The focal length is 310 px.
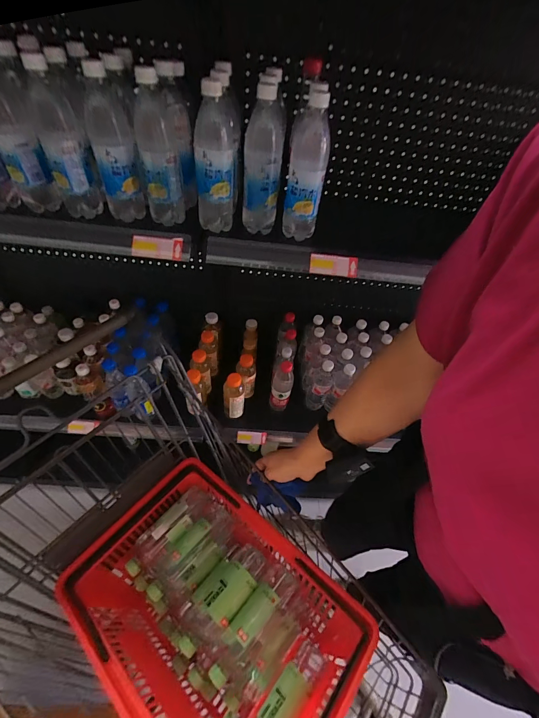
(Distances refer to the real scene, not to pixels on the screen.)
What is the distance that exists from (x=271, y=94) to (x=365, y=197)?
1.116ft

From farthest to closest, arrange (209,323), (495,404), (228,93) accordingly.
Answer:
(209,323), (228,93), (495,404)

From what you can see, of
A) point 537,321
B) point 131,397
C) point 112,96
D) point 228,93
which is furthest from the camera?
point 131,397

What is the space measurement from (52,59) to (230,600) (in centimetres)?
99.7

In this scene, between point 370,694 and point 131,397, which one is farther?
point 131,397

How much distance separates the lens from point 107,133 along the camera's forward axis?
0.538 metres

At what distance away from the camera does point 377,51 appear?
21.25 inches

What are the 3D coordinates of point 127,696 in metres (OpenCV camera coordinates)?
(-0.208, 0.494, 0.458)

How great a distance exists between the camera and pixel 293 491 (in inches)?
21.95

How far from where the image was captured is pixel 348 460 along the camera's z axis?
0.453 metres

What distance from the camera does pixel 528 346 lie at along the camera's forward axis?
0.188 metres

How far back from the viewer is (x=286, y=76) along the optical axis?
0.562 metres

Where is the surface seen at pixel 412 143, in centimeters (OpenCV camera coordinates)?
(29.2, -44.0, 64.0)

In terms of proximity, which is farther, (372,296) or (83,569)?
(372,296)

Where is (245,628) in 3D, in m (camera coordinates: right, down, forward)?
(-0.043, 0.478, 0.557)

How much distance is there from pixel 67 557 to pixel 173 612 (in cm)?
23.9

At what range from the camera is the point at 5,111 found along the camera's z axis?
1.701 feet

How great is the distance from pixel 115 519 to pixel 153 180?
2.120 ft

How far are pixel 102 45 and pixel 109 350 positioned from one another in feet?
2.114

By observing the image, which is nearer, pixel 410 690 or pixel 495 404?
pixel 495 404

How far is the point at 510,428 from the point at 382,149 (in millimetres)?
671

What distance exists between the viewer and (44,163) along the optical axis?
54.6cm

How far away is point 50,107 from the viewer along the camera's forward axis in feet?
1.630
